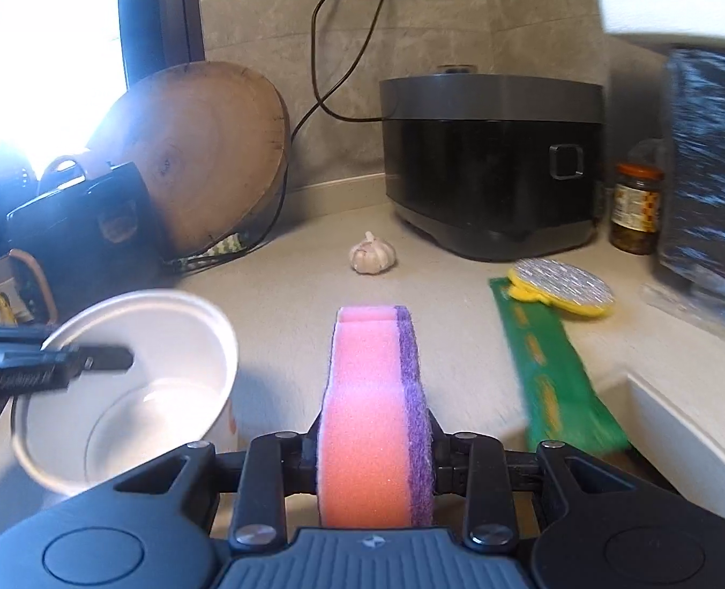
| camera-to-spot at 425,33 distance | 25.6 inches |
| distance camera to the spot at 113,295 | 16.1 inches |
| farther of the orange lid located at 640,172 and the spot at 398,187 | The spot at 398,187 |
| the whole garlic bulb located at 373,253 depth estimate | 17.8 inches |
